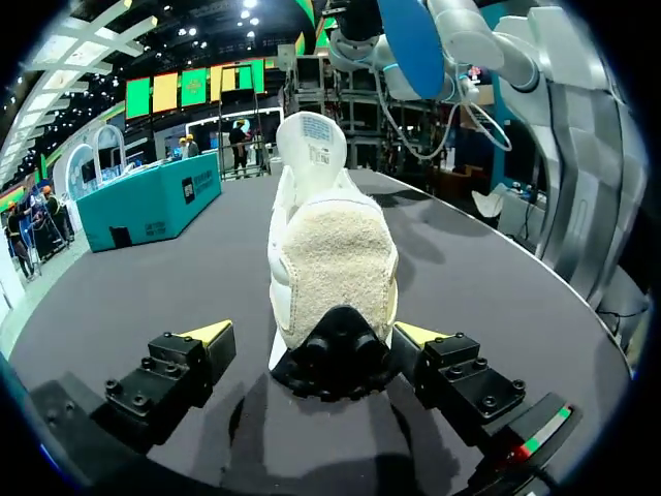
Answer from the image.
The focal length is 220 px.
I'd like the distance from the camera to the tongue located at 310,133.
I'd say 6.8 inches.

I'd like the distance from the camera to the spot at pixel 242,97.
I'd say 74.8 inches.

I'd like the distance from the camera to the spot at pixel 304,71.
I'd say 66.5 inches.

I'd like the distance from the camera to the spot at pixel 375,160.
I'd say 95.2 inches.

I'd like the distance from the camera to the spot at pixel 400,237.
I'd say 12.6 inches.

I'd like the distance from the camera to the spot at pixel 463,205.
I'd say 103.3 inches.

